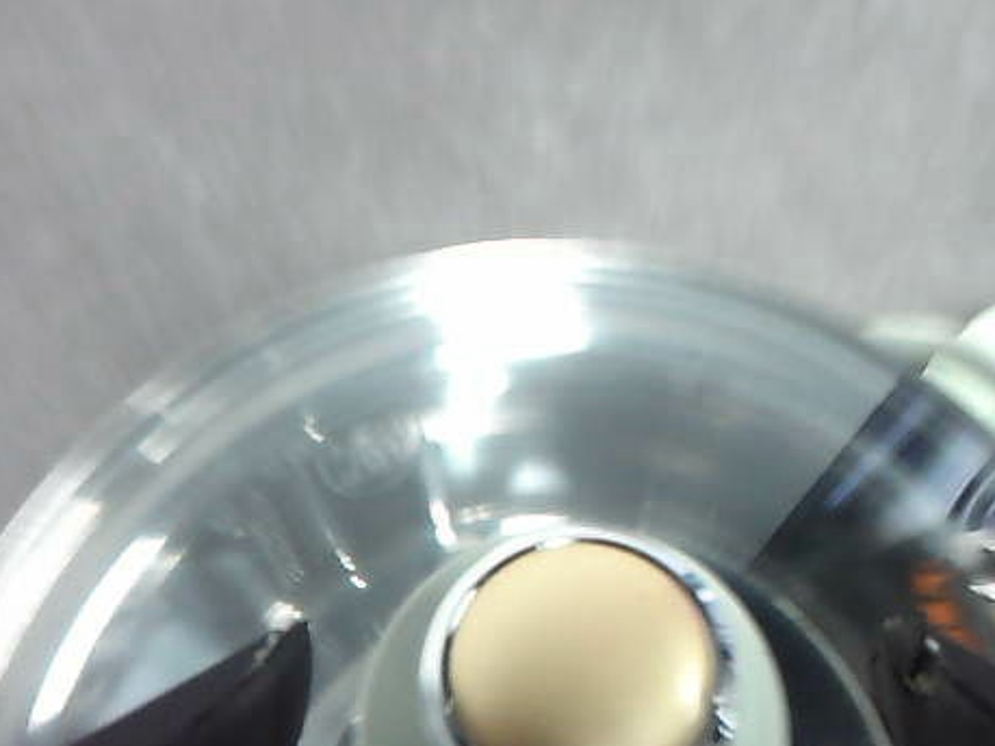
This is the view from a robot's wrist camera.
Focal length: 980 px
**Question:** Camera distance of the knob? Roughly is fine. Say it as you would aloud.
**Answer:** fourteen centimetres

